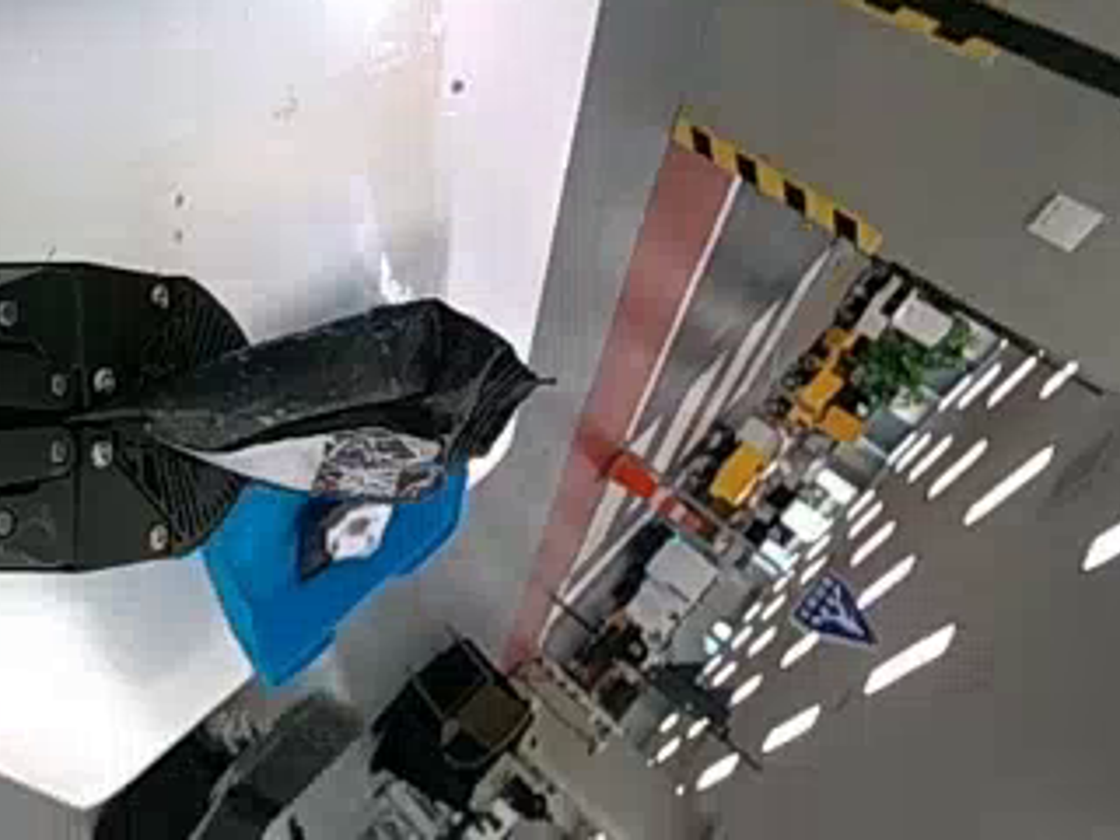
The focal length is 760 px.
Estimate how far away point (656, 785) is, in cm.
653.8
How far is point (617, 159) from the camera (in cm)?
247.6
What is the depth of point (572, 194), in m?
2.403
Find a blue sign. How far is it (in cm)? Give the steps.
Location: (827, 614)
Endpoints: (808, 591), (860, 643)
Size in pixels = √((860 − 808)² + (643 − 591)²) = 74 px
Physical size ≈ 41.3 cm
Distance = focal length × physical size ÷ size in pixels = 760 × 41.3 ÷ 74 = 424.2 cm
